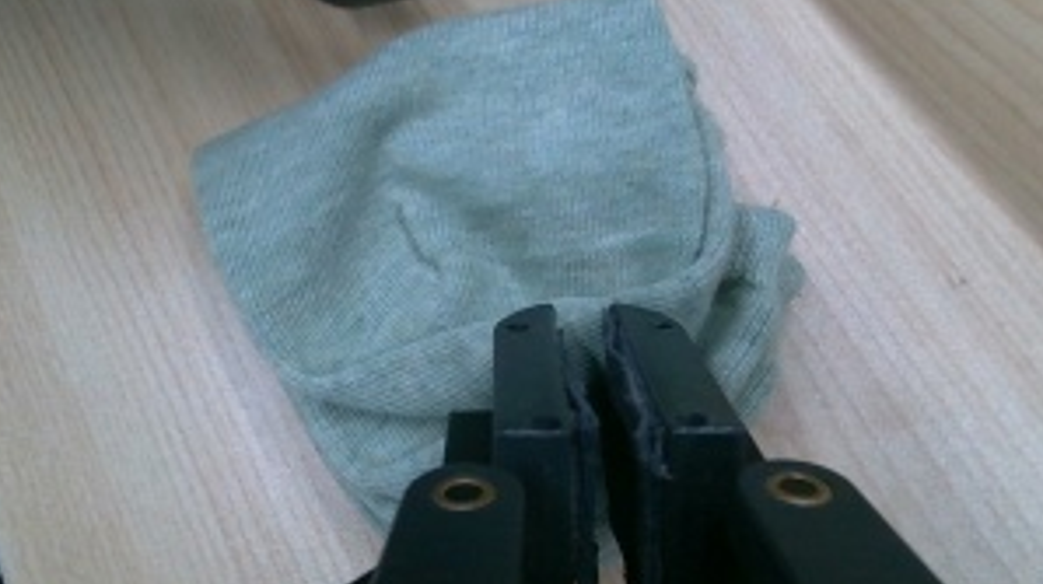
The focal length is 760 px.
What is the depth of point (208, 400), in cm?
13.0
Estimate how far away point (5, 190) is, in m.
0.15
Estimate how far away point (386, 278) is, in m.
0.11
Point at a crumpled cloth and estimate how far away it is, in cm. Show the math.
Position in the image: (477, 246)
Edge pixels: (284, 387), (723, 146)
Span in pixels = √((723 - 284)² + (387 - 146)²) = 501 px
True span ≈ 6.8 cm
Distance from the camera = focal length × true span / span in pixels = 760 × 6.8 / 501 = 10.3 cm
